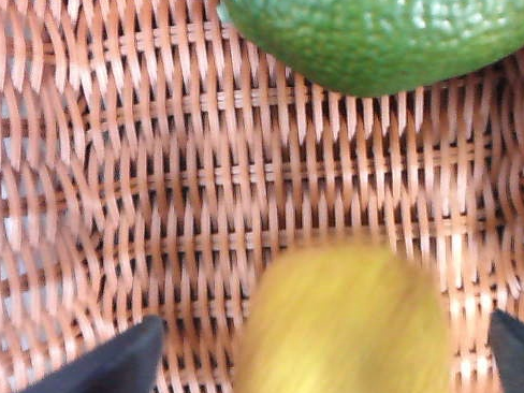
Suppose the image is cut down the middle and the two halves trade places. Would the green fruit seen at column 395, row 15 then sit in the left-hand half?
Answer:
yes
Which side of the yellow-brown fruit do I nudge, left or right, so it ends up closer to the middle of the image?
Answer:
right
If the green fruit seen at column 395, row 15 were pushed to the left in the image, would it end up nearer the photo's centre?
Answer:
yes
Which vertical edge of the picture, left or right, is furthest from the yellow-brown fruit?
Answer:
left
